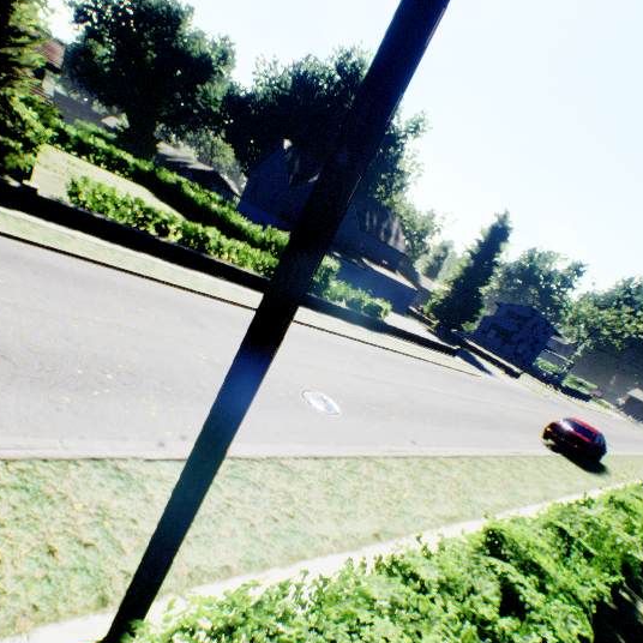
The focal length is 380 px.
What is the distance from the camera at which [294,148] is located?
43.6 metres

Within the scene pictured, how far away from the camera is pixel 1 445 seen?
431cm

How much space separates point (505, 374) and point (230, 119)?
5175 cm

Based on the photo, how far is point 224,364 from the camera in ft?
31.0

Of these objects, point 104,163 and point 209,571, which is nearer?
point 209,571

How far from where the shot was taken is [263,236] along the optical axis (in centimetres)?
2891

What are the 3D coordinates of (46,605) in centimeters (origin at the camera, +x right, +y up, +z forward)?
(-230, -237, 298)

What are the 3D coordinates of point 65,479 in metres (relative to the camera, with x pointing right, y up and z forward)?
(-2.92, -1.81, 4.17)

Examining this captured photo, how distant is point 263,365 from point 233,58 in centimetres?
7839

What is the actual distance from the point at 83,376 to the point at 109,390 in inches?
20.2

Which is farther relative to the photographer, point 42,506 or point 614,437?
point 614,437

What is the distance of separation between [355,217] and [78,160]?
93.9 ft

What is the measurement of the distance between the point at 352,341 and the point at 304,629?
17.3 metres

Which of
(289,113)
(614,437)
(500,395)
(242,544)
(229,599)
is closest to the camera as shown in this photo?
(229,599)

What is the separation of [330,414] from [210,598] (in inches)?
308

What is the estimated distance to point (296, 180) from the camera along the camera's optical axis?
4114cm

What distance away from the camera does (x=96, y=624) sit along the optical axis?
3.03 m

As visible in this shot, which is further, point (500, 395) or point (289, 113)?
point (289, 113)

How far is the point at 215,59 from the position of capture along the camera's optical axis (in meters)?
66.2

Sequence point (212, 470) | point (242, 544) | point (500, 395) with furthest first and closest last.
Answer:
point (500, 395)
point (242, 544)
point (212, 470)

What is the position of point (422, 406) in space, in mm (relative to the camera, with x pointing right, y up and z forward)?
(3835, -3264, 14556)

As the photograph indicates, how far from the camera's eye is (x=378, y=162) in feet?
187

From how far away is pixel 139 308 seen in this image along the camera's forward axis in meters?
10.1
